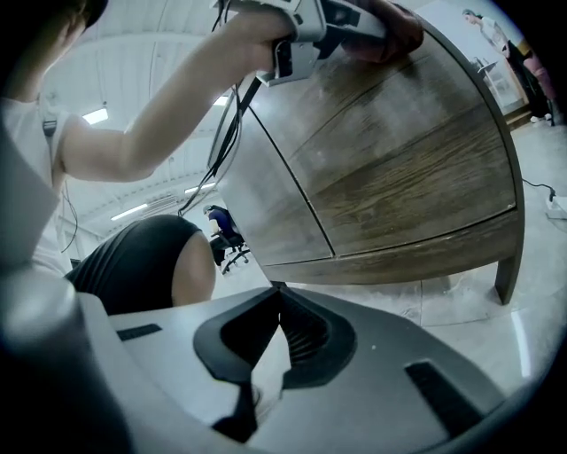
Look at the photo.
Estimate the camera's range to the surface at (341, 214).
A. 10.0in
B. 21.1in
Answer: A.
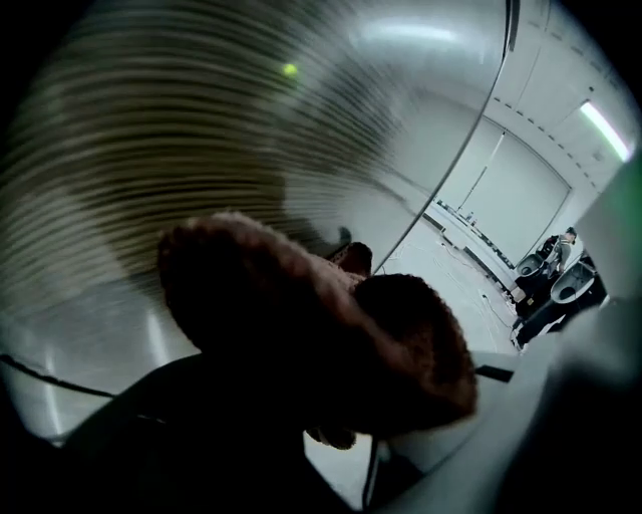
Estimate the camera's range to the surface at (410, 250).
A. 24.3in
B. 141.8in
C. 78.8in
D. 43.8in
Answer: D.
